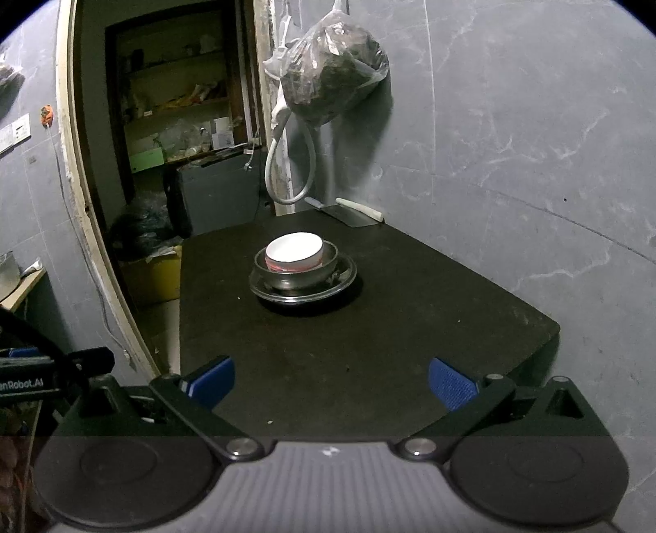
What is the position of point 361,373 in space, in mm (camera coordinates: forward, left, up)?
(325, -34, -98)

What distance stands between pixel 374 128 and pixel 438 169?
22.8 cm

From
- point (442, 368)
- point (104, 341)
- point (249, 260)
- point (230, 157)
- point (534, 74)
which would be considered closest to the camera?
point (442, 368)

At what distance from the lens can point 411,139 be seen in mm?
553

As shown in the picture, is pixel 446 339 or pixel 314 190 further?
pixel 314 190

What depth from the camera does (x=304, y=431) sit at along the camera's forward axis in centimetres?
26.3

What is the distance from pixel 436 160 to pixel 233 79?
6.462ft

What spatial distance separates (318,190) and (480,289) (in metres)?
0.783

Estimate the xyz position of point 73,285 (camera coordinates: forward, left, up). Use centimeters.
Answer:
(83.5, 96.2, -0.3)

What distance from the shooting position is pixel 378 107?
0.612 meters

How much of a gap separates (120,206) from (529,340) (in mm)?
2378

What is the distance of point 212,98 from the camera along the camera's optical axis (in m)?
1.792

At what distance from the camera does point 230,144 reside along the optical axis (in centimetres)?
196.3

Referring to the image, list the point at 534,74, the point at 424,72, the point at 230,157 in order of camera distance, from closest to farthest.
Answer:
1. the point at 534,74
2. the point at 424,72
3. the point at 230,157

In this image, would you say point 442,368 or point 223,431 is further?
point 442,368

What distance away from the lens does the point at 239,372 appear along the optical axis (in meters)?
0.337

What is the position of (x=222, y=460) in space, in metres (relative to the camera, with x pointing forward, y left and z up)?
(0.051, 0.022, -0.035)

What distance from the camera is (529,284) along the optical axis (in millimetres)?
399

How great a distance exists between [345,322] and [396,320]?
6.9 cm

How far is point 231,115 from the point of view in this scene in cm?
191.1

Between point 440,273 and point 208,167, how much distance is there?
3.818 ft

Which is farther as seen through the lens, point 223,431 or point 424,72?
point 424,72

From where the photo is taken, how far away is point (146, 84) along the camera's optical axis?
152.2 cm
